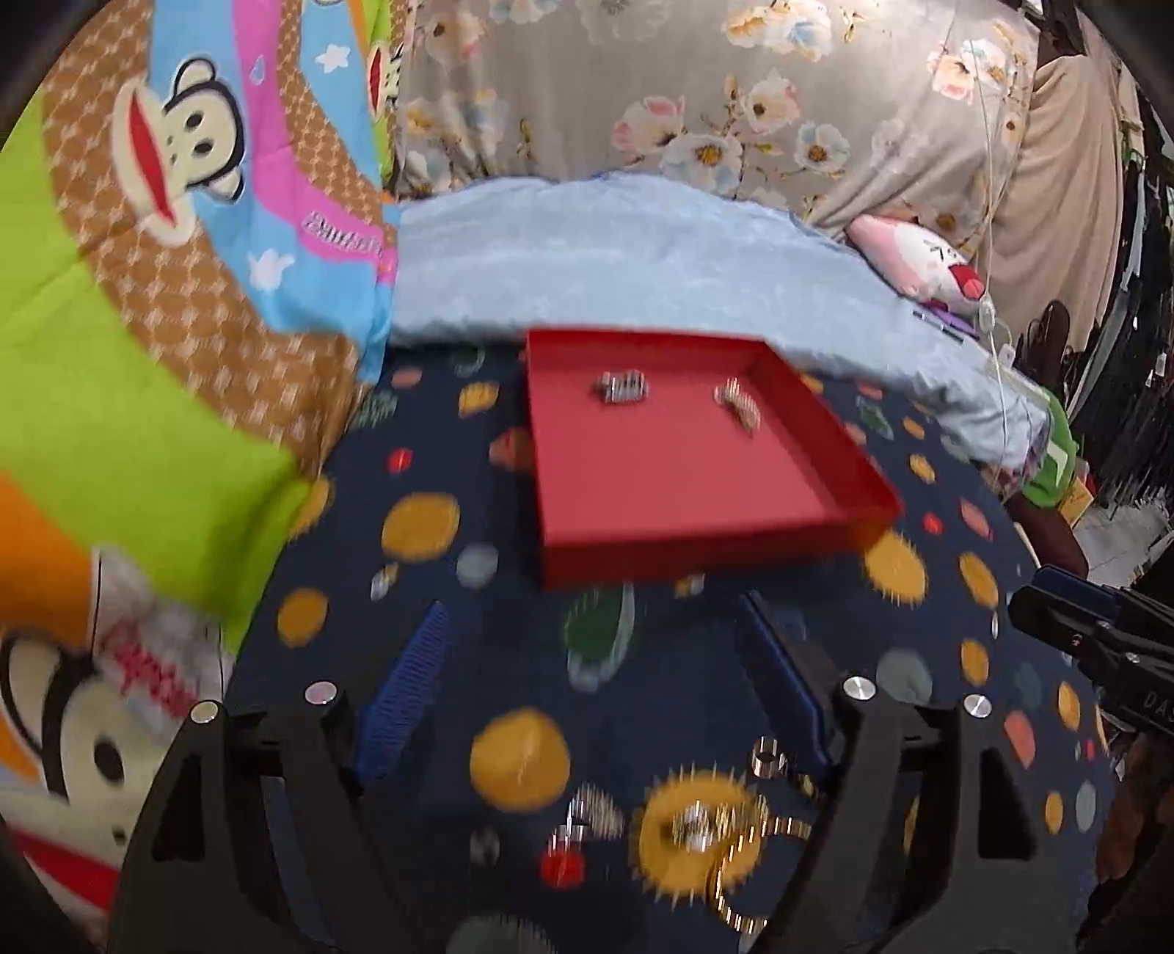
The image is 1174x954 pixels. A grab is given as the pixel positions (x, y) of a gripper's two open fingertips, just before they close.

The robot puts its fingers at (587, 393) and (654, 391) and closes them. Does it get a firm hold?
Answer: Yes

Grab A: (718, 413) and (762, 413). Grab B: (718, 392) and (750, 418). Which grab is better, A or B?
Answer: A

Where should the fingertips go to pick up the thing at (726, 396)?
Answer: [[710, 409], [761, 408]]

